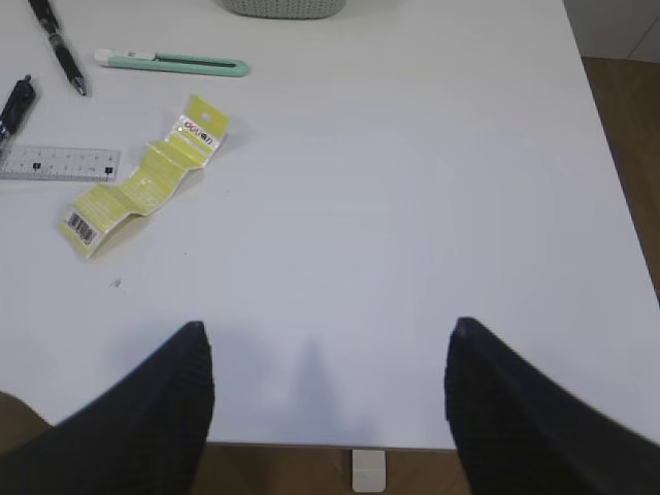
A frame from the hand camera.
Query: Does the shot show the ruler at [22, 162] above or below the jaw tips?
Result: Above.
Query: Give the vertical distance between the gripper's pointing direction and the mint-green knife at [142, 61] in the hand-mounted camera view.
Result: Up 2.2 centimeters.
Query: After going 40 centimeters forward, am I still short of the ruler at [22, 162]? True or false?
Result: False.
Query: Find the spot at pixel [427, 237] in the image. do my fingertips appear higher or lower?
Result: Lower.
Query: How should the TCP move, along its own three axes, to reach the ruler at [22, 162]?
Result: Left 22.4 centimeters, down 4.0 centimeters, forward 27.5 centimeters.
